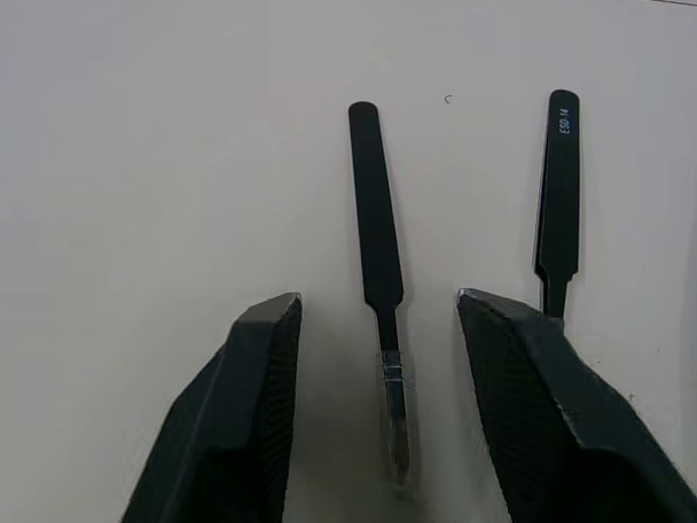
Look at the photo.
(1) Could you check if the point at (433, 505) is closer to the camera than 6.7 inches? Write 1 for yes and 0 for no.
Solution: 1
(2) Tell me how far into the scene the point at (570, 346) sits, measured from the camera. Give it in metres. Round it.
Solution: About 0.07 metres
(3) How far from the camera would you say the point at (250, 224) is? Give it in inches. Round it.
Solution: About 5 inches
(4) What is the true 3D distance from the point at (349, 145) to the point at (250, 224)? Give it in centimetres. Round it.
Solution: About 4 centimetres
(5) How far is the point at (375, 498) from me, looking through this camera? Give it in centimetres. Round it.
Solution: About 8 centimetres
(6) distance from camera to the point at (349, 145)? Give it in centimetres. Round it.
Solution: About 14 centimetres
